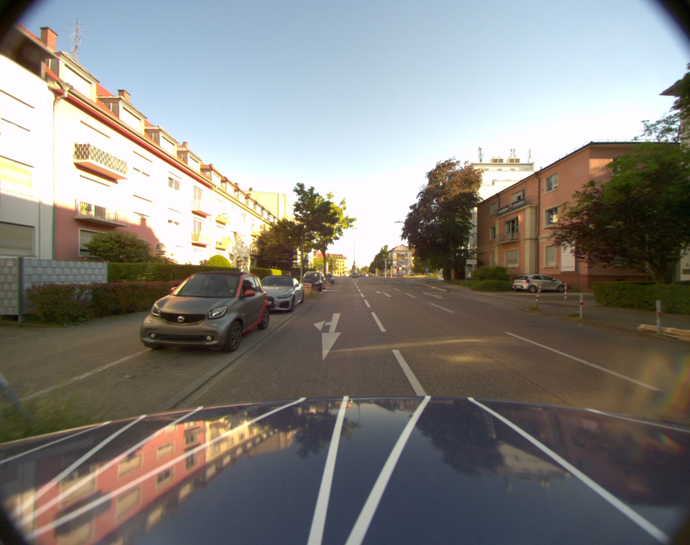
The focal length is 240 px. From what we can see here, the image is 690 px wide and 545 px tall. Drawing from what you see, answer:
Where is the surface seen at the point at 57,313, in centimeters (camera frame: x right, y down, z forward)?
(-718, 96, 603)

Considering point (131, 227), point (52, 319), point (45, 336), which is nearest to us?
point (45, 336)

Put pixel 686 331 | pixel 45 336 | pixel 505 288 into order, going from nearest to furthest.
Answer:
pixel 45 336 < pixel 686 331 < pixel 505 288

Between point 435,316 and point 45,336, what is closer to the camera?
point 45,336

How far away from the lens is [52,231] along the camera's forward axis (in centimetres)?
1192

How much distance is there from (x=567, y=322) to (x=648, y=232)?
526 cm

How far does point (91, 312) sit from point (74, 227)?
993cm

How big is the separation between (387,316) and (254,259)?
3247 cm

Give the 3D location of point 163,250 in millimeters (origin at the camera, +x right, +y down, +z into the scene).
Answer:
(-14424, -1915, 19147)

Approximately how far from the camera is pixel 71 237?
12.7m

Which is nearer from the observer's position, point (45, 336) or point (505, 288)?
point (45, 336)

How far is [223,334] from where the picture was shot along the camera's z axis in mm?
4409

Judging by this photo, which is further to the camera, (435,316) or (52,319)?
(435,316)

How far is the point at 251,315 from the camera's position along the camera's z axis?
5.56 m

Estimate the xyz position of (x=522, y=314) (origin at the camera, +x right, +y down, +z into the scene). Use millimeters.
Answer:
(7572, 1695, 10391)

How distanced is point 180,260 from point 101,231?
7.01m

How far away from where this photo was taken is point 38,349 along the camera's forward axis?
5001 millimetres

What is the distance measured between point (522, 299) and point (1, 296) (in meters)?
22.3

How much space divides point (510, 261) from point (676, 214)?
1928 centimetres

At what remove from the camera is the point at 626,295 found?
31.4 ft

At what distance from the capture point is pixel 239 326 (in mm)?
4963

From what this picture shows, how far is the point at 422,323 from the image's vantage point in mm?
7673

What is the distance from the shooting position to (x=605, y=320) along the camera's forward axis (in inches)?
351
